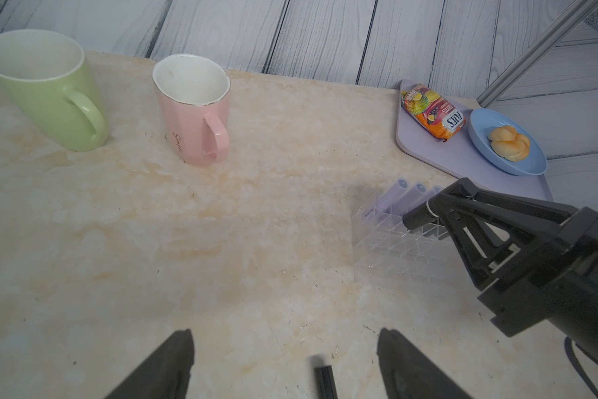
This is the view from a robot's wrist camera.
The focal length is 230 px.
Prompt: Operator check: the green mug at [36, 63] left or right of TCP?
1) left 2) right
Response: 1

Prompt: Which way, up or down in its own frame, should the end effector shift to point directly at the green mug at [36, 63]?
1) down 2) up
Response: 2

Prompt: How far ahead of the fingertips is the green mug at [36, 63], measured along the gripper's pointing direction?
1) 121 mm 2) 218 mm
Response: 2

